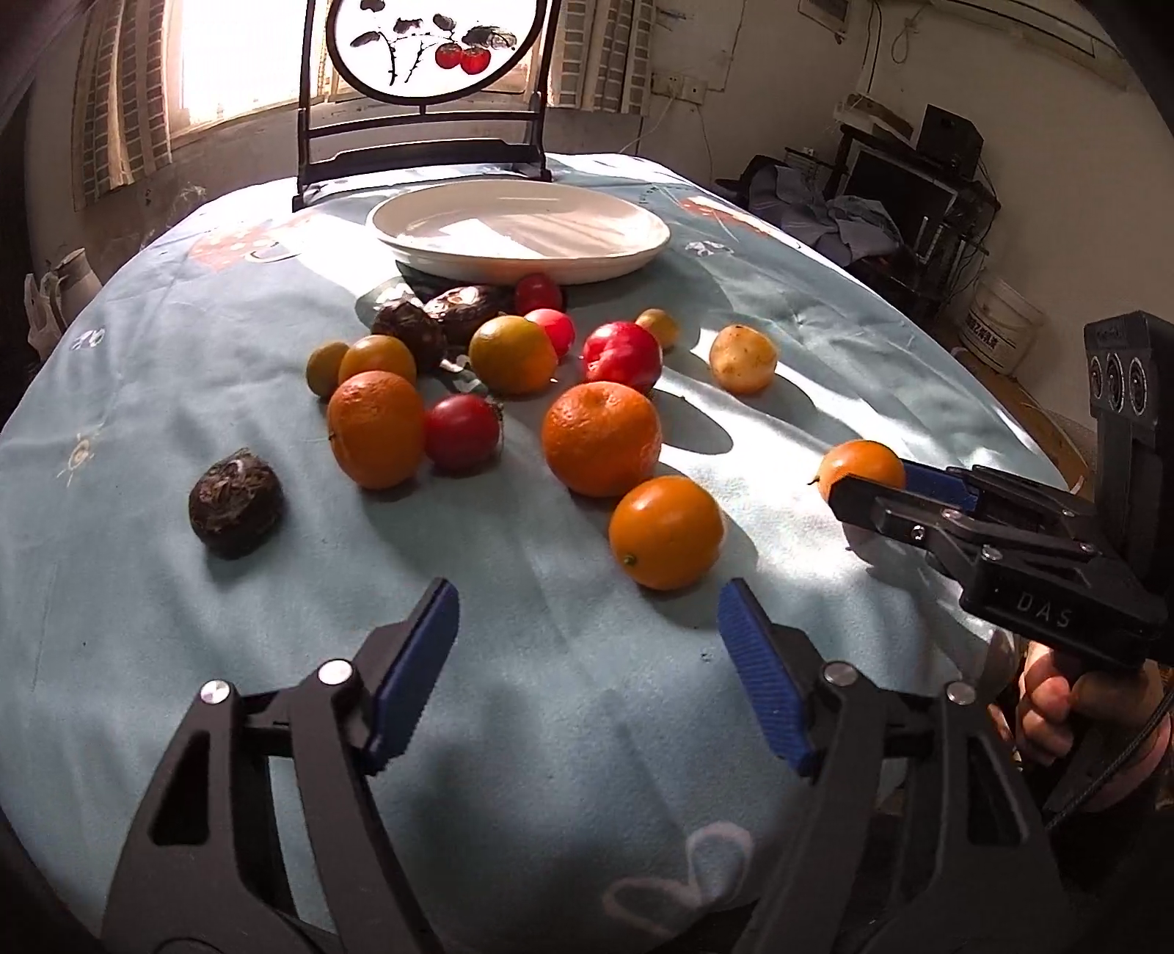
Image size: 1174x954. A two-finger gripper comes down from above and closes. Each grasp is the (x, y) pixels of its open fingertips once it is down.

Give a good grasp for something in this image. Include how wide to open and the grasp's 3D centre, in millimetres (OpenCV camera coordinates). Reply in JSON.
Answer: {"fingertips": [[323, 459], [517, 426]], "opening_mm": 82, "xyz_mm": [-67, -9, 172]}

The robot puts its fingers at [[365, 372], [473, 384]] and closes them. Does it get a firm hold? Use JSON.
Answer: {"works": false, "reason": "finger_hits_object"}

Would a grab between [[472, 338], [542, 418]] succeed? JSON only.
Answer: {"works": true}

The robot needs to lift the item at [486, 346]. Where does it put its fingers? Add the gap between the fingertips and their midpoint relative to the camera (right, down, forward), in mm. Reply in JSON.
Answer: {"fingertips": [[457, 364], [571, 378]], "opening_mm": 57, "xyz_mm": [-36, -46, 213]}

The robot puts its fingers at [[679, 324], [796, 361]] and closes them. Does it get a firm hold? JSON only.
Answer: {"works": false, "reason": "misses"}

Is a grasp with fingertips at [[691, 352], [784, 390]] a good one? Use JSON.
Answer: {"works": true}

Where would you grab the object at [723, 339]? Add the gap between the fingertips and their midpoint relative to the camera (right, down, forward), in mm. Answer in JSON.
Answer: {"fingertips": [[672, 348], [801, 393]], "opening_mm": 81, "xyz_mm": [87, -55, 245]}

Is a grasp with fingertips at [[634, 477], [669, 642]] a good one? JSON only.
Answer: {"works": true}

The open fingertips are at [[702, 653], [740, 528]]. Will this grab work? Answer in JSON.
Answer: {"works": false, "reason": "slips"}

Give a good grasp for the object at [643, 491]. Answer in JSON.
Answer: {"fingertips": [[585, 514], [734, 588]]}

